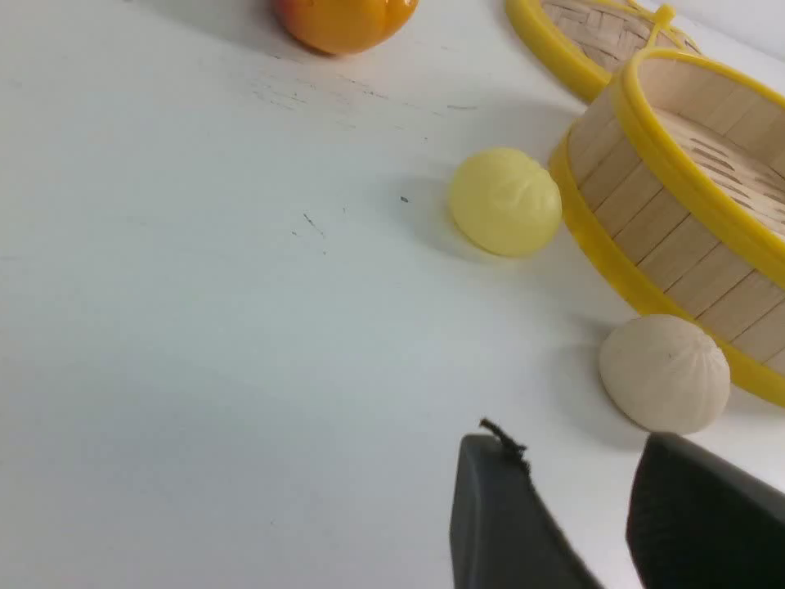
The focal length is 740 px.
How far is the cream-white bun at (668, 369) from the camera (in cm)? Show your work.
Physical size ≈ 4.5 cm
Edge pixels: (624, 414), (705, 333)
Size in the image = √((705 - 624)² + (414 - 333)²) = 115 px
Distance = focal length · physical size / size in the image = 740 · 4.5 / 115 = 29.0 cm
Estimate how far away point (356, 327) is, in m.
0.283
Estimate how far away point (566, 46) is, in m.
0.531
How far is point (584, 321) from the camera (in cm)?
34.6
